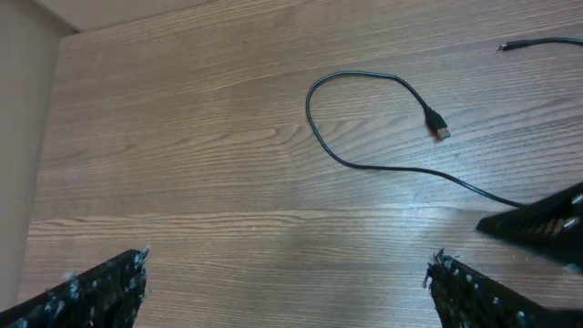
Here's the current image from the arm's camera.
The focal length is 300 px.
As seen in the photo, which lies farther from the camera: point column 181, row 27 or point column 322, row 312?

point column 181, row 27

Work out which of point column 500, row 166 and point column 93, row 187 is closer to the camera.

point column 500, row 166

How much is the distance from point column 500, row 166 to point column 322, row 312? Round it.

29 cm

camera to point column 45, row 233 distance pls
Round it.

52 cm

